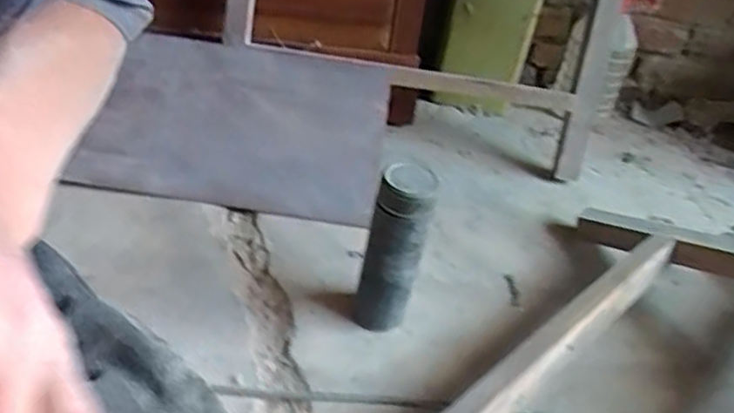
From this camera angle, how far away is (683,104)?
1512mm

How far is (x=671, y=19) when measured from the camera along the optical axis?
1527 mm

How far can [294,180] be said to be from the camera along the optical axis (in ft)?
3.40

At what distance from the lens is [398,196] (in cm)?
74.9

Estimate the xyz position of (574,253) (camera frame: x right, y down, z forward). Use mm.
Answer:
(315, 71, 1058)

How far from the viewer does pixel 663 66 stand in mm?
1591

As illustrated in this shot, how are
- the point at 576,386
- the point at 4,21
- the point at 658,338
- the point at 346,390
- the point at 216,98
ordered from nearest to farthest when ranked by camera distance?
the point at 4,21, the point at 346,390, the point at 576,386, the point at 658,338, the point at 216,98

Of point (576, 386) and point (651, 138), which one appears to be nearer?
point (576, 386)

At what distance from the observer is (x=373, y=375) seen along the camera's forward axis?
0.80 meters

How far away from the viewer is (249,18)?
1.14 meters

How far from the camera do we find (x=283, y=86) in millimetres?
1093

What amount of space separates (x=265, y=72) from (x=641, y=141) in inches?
32.46

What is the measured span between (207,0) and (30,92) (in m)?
0.92

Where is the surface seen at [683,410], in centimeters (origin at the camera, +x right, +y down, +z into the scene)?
(39.0, 25.3, 87.2)

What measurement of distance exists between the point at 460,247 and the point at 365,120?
0.25m

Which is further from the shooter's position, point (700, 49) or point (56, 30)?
point (700, 49)

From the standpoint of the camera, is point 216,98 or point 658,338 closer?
point 658,338

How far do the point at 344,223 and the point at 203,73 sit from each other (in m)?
0.36

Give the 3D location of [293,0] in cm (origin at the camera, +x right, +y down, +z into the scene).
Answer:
(-13.2, -37.1, 120.8)

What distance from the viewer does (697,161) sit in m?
1.49

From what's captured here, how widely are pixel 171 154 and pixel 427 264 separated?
0.44 m

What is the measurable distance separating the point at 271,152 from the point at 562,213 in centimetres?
49.4

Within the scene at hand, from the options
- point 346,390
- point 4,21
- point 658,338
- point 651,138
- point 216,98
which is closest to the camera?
point 4,21
